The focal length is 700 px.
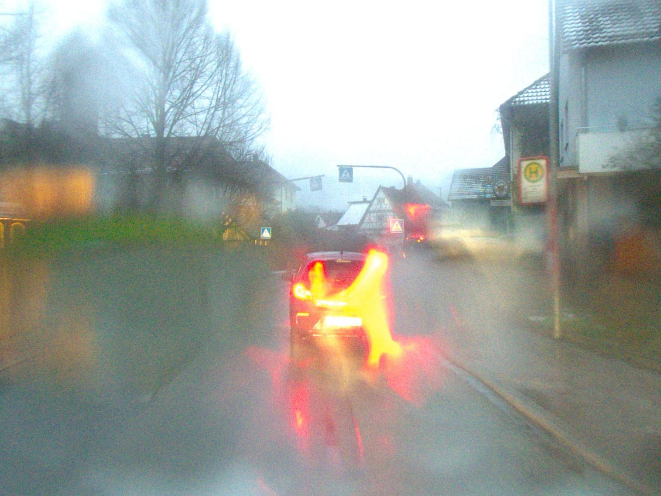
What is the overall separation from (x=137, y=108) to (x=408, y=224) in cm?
1950

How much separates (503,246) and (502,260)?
1.65 feet

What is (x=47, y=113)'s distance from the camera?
15.1 m

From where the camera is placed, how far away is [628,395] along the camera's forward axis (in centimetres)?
719

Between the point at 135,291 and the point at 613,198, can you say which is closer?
the point at 135,291

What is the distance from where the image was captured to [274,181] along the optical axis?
41.5m

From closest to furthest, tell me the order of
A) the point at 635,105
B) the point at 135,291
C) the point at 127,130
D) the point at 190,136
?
the point at 135,291, the point at 635,105, the point at 190,136, the point at 127,130

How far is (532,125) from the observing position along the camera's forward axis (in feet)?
112

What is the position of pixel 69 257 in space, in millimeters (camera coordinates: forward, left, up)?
(22957, 8569, -291)

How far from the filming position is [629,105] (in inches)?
777

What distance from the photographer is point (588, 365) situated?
935 centimetres

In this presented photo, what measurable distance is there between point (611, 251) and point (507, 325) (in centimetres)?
623

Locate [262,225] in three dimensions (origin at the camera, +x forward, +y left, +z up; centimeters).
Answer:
(5042, 487, 152)

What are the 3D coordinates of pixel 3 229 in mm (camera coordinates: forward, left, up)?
(19152, 8971, 474)

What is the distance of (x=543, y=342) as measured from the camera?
11333 millimetres

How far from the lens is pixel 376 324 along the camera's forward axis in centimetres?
1006

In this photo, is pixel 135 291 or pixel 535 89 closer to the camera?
pixel 135 291

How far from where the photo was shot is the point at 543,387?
312 inches

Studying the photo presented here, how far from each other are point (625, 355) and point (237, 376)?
5.16m

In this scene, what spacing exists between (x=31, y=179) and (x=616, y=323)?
39.7 ft

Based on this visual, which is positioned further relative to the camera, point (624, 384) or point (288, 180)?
point (288, 180)

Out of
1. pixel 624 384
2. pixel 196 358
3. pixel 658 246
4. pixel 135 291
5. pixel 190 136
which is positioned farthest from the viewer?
pixel 190 136

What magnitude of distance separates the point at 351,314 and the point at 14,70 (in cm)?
932
